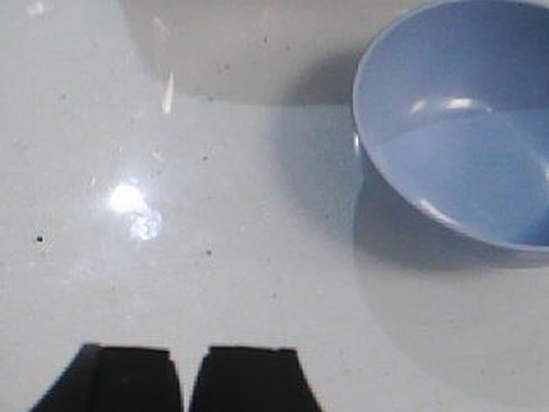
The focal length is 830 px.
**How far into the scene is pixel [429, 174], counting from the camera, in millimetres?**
407

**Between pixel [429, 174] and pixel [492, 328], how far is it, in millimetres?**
79

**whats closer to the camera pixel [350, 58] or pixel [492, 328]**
pixel [492, 328]

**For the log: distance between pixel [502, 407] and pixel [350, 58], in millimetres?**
193

